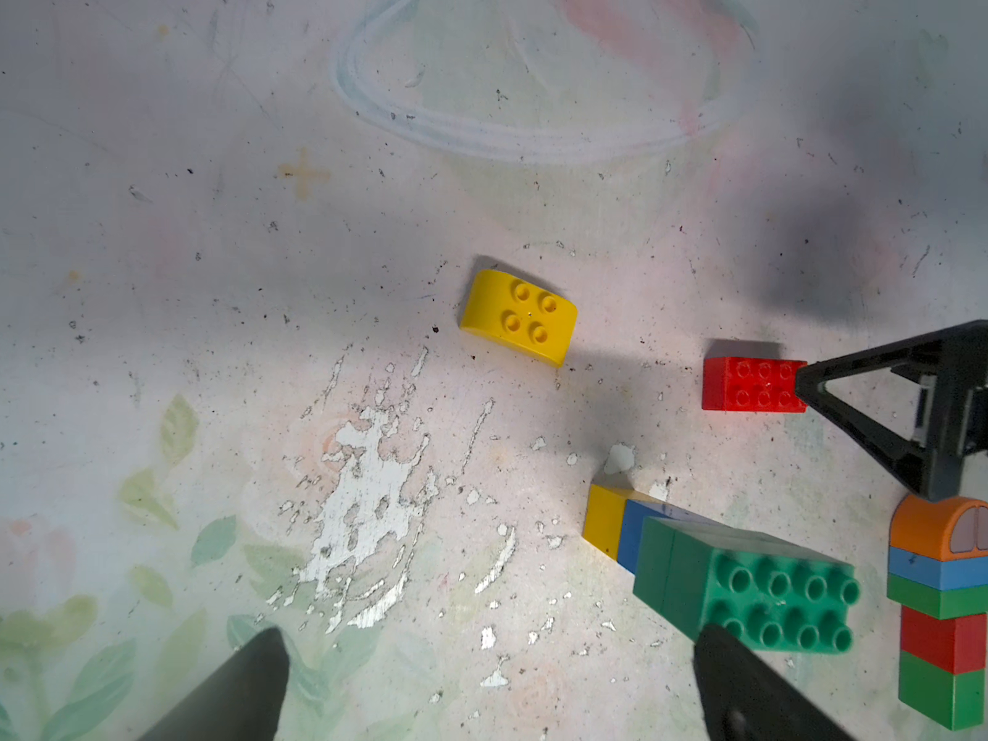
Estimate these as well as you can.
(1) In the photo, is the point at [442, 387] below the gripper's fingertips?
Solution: no
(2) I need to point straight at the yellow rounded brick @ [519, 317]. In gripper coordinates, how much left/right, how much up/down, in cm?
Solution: 1.5 centimetres right, then 2.5 centimetres up
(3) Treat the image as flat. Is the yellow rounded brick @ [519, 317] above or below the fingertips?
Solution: above
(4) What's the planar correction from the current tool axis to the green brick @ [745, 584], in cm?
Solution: 8.4 centimetres right, then 2.5 centimetres down
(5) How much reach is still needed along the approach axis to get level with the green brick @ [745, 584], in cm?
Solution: 3.4 centimetres
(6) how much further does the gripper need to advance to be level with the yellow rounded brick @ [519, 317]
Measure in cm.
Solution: 14.8 centimetres
